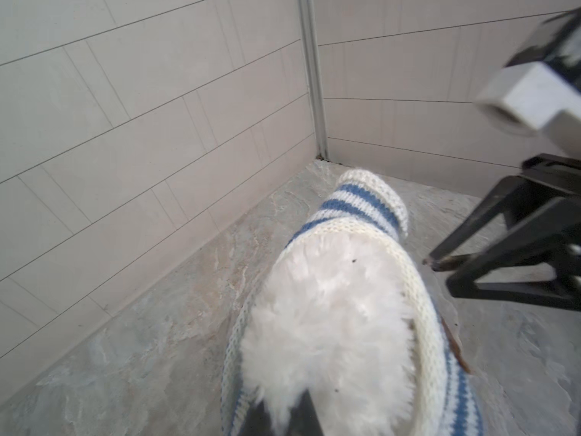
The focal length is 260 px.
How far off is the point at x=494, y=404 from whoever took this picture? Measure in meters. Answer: ~0.328 m
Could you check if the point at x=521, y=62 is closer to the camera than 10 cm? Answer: No
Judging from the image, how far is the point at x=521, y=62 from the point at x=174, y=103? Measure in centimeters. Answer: ~59.7 cm
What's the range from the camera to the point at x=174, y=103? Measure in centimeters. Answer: ~57.6 cm
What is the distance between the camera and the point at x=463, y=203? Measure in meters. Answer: ~0.604 m
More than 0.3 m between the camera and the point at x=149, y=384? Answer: Yes
